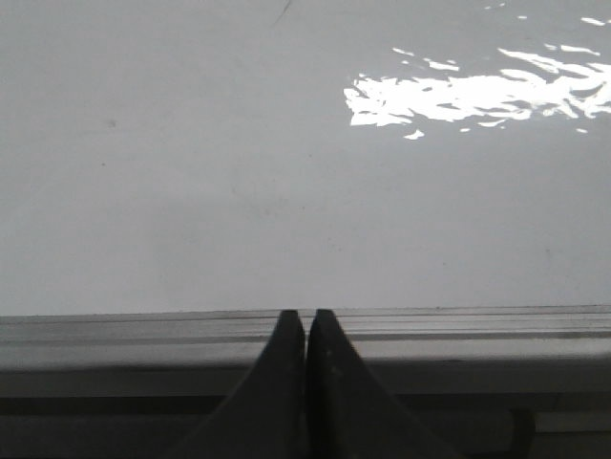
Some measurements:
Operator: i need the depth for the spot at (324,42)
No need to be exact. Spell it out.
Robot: Eight inches.
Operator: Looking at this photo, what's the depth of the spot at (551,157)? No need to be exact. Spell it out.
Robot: Seven inches.
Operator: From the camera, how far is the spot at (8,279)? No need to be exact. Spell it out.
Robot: Eight inches.
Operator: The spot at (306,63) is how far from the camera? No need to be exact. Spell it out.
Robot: Eight inches.
